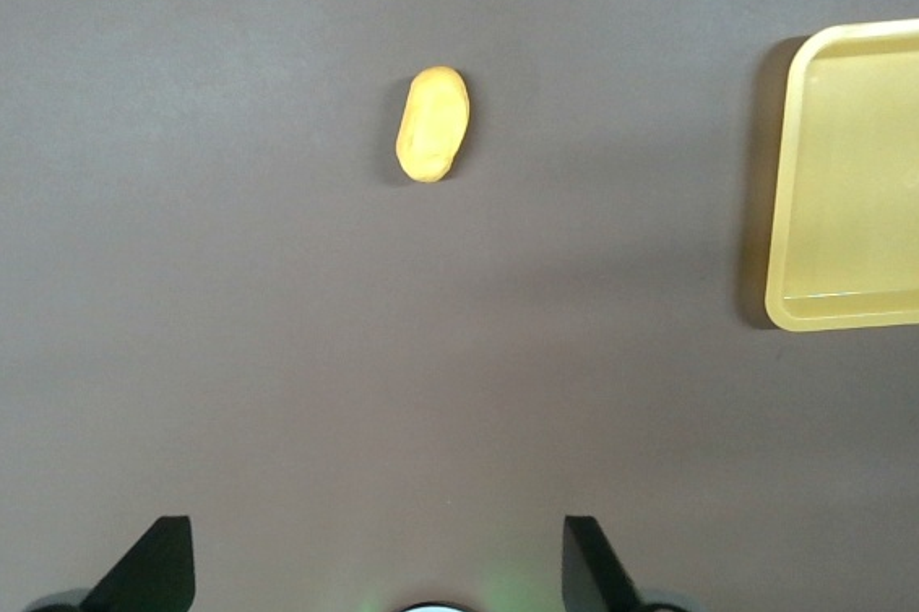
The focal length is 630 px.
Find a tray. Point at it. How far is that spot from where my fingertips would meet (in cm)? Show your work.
Where the fingertips would meet: at (379, 558), depth ≈ 16.4 cm
Tray: at (853, 231), depth ≈ 57.8 cm
Forward = object depth − fingertip depth = 57.8 − 16.4 = 41.4 cm
Right of the fingertips ≈ 41.3 cm
Down from the fingertips ≈ -14.5 cm
Distance = √(forward² + right² + down²) = √(41.4² + 41.3² + (-14.5)²) = 60.2 cm
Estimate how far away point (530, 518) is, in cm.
68.1
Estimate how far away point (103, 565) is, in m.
0.714
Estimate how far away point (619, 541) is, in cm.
68.7
